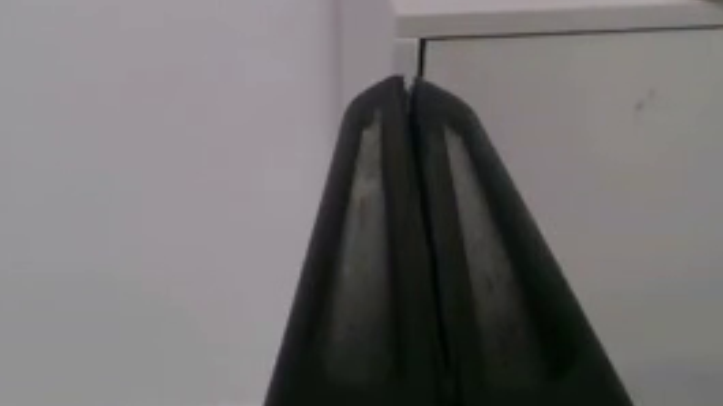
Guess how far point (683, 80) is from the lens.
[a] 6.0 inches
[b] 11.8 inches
[b]
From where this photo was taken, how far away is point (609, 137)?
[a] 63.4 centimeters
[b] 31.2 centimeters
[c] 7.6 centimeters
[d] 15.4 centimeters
[b]
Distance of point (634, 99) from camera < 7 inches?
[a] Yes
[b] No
[b]
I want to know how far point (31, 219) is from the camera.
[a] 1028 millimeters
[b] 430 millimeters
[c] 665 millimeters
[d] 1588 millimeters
[c]
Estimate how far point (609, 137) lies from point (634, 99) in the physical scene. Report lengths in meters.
0.017 meters
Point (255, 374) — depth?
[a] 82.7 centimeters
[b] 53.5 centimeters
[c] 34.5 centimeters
[a]
